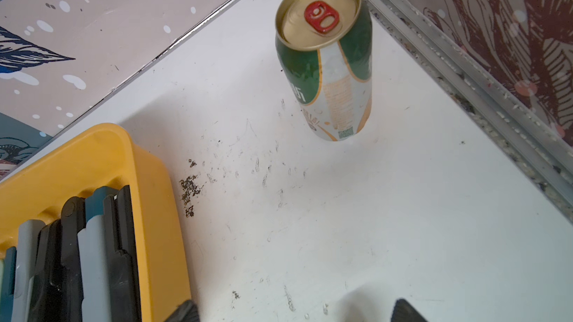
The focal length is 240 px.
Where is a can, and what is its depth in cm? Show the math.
Position in the image: (323, 19)
Endpoints: (278, 57), (370, 57)
Size in the image = 370 − 278 = 92 px
True size ≈ 6.0 cm
Distance from the camera = focal length × true size / size in the image = 240 × 6.0 / 92 = 15.7 cm
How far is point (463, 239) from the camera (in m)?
0.19
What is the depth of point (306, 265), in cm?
21.8
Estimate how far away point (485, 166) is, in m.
0.20
